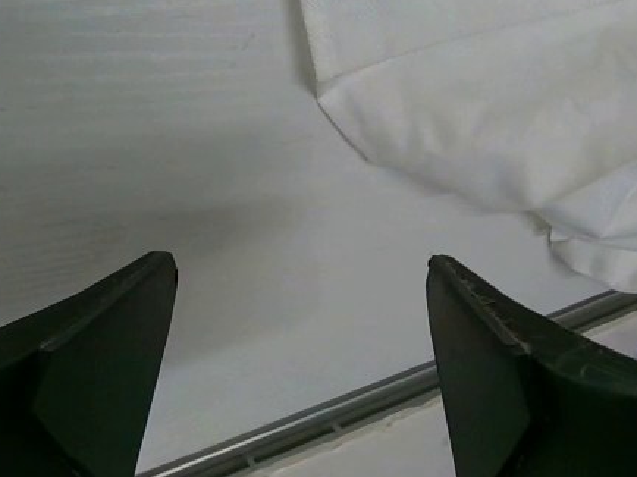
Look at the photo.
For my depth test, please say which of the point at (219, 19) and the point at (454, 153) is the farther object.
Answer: point at (454, 153)
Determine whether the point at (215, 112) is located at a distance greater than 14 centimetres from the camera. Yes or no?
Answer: Yes
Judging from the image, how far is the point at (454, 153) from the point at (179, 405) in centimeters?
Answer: 15.9
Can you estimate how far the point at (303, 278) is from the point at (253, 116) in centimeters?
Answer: 8.2
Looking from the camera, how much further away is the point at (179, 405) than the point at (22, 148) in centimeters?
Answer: 9.1
